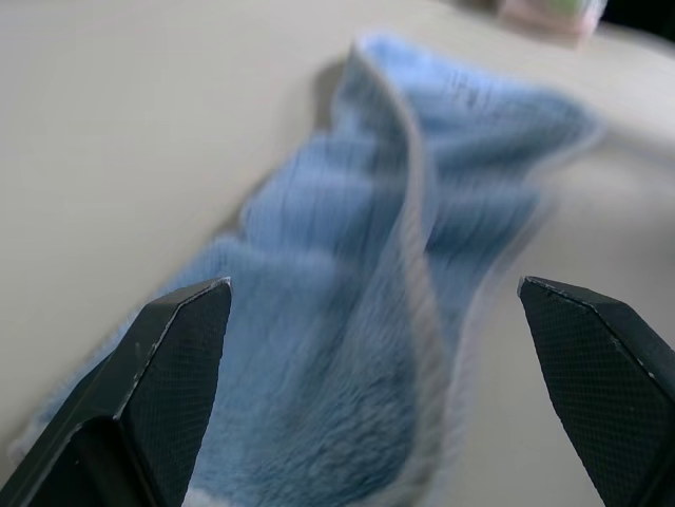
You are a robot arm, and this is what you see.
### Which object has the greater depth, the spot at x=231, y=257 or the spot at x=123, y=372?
the spot at x=231, y=257

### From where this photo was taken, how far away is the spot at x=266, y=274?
152 millimetres

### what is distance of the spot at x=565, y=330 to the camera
82 millimetres

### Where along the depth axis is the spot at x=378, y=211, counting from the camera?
180 millimetres

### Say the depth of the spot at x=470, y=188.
232 millimetres

